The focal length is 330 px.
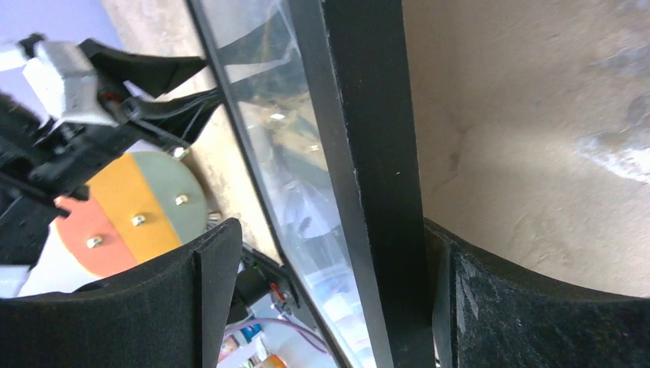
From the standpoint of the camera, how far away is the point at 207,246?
0.350 ft

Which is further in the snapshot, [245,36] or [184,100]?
[184,100]

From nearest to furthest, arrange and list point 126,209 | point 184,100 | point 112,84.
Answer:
point 112,84, point 184,100, point 126,209

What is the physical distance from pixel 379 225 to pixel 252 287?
1.774 ft

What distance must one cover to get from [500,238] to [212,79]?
0.362 m

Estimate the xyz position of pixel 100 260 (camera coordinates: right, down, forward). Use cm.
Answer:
(-39.6, 12.1, 56.6)

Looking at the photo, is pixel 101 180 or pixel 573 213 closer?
pixel 573 213

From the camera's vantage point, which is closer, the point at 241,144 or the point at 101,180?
the point at 241,144

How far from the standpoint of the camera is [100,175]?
545 mm

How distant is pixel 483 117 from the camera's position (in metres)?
0.180

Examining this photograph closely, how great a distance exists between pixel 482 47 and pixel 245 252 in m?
0.594

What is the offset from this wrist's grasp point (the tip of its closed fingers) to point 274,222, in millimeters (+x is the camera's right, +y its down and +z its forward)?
(-78, 31, 320)

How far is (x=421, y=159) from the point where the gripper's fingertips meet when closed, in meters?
0.105

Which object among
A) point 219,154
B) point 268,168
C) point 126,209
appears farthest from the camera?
point 126,209

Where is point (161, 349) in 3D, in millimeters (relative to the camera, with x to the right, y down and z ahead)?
(-40, 38, 78)

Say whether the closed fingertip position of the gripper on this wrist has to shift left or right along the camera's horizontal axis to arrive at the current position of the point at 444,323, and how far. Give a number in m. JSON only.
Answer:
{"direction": "right", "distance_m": 0.040}

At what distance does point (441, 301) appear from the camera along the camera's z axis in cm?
11.4

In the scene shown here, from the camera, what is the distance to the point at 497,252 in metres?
0.216

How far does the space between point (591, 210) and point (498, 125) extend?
0.199 ft

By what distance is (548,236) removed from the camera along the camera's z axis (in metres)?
0.185

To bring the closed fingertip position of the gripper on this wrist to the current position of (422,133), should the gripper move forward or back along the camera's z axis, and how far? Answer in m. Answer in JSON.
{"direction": "forward", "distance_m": 0.065}

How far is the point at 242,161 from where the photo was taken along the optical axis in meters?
0.468

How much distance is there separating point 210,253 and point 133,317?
0.137ft

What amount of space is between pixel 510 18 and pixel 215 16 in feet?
0.901

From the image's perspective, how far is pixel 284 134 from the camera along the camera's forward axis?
1.049 ft

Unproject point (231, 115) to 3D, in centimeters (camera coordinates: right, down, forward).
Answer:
(-11.8, -8.8, 39.2)

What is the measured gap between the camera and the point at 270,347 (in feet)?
3.314
